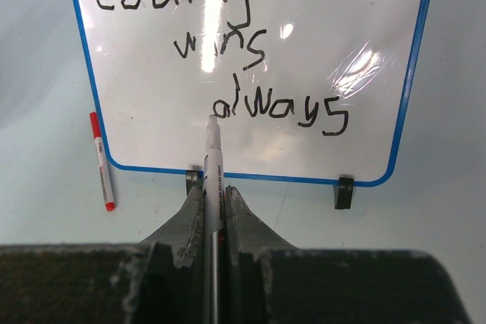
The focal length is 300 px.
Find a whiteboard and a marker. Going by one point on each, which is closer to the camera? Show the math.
Whiteboard: at (289, 61), depth ≈ 25.4 cm
Marker: at (104, 172), depth ≈ 36.0 cm
Depths: 25.4 < 36.0
Answer: whiteboard
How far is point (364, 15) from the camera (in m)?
0.23
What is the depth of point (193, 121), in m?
0.30
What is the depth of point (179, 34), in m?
0.27
